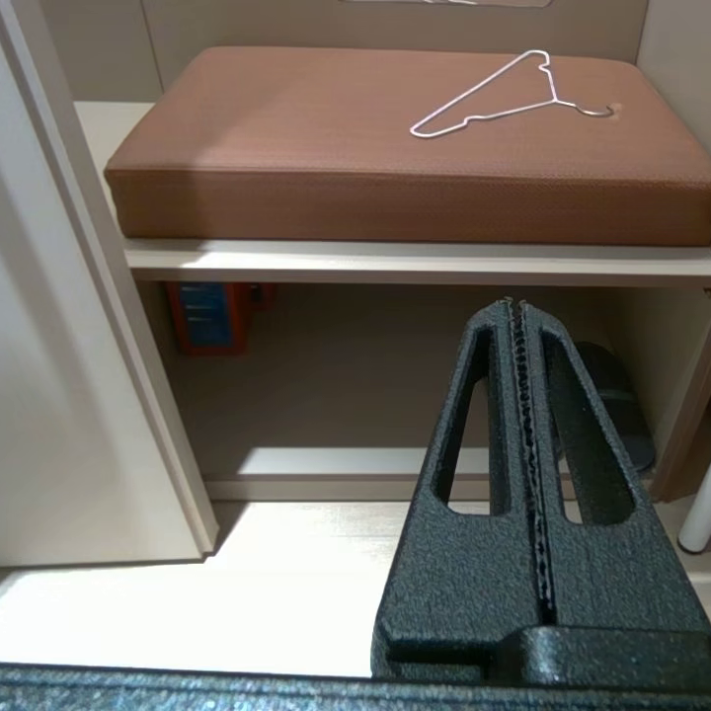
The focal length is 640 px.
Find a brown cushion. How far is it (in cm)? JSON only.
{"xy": [271, 154], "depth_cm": 69.2}
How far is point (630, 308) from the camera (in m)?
1.041
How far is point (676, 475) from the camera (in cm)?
94.2
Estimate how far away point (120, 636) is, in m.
0.799
